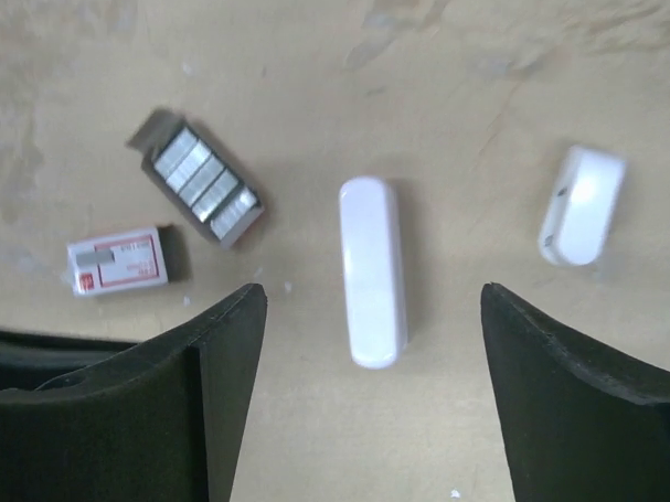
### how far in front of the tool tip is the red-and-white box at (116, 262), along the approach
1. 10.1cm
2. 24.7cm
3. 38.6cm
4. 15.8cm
1

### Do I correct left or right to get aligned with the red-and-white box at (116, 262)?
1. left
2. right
1

